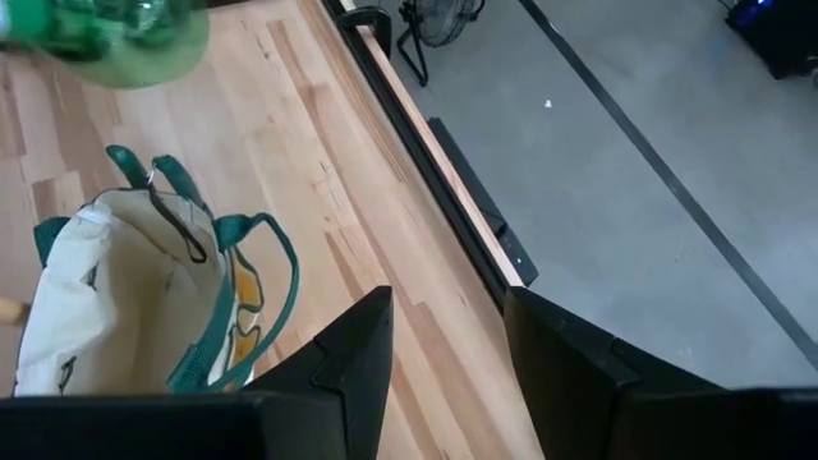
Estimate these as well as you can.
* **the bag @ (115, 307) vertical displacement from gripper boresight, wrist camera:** Down 4.5 in.
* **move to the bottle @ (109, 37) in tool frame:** Left 6.6 in, then up 2.9 in, then forward 5.2 in.
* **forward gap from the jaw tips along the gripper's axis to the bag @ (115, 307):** 7.3 in.
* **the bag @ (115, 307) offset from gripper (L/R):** Left 9.8 in.
